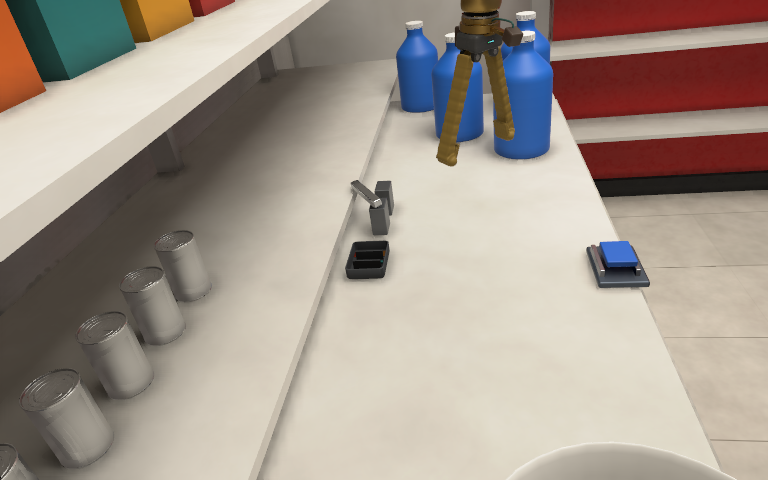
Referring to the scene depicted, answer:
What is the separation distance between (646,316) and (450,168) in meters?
0.810

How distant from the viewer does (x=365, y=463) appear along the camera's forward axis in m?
0.825

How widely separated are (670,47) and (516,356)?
75.95 inches

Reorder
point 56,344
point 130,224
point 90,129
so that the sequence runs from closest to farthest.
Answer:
point 90,129
point 56,344
point 130,224

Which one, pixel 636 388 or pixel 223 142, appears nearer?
pixel 636 388

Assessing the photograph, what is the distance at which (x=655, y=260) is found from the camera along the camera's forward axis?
7.936 ft

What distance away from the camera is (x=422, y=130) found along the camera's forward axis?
198.4 centimetres

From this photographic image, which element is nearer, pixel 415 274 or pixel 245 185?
pixel 415 274

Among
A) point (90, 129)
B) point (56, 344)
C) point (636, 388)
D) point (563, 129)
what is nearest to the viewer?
point (90, 129)

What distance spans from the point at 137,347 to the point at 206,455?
23.3cm

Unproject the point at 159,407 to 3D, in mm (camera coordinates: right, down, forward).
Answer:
(-369, 276, 880)

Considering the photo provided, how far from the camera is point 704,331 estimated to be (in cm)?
201.9

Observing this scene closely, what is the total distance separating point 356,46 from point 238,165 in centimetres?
192.4

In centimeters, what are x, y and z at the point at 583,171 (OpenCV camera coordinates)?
(58.0, -19.9, 155.3)

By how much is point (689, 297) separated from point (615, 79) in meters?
1.124

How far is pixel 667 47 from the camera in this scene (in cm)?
227.9

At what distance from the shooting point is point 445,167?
168.9 cm

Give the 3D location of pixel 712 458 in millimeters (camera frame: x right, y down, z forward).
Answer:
(469, 312, 763)

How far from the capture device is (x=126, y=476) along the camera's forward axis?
0.774m

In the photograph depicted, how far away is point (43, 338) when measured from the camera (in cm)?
107.6

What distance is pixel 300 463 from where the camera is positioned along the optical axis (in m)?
0.839

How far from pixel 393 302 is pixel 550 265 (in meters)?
0.362

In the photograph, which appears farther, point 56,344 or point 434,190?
point 434,190
